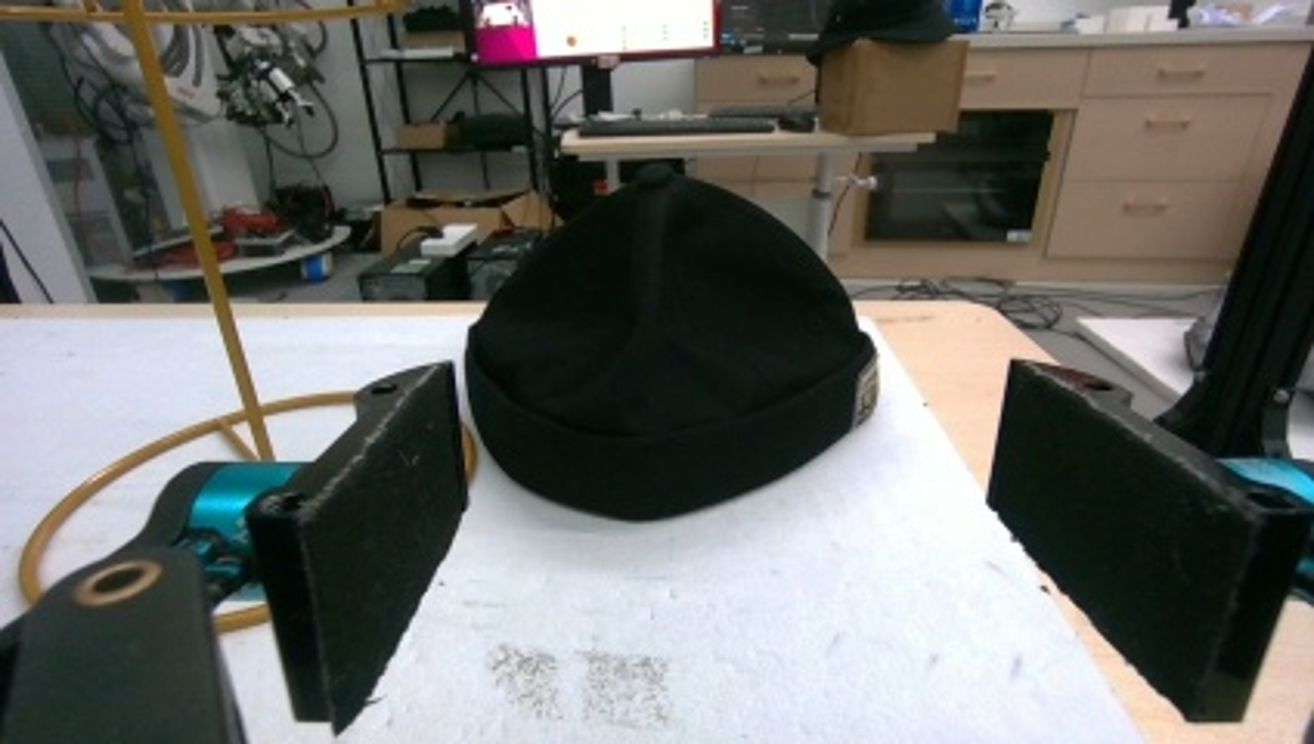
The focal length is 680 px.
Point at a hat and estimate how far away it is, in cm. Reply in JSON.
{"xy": [674, 354], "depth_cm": 27.3}
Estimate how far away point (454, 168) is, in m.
3.158
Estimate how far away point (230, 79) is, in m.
2.617
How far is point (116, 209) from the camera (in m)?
2.490
